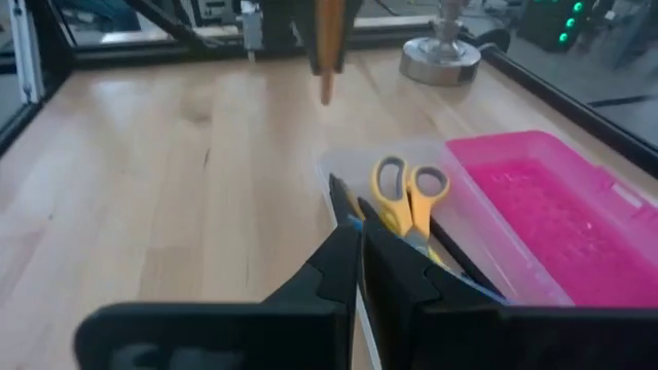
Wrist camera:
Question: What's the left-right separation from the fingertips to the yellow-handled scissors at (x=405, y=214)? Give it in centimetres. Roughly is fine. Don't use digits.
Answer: six centimetres right

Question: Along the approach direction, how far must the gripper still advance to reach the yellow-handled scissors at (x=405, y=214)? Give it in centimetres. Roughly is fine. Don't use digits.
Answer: seventeen centimetres

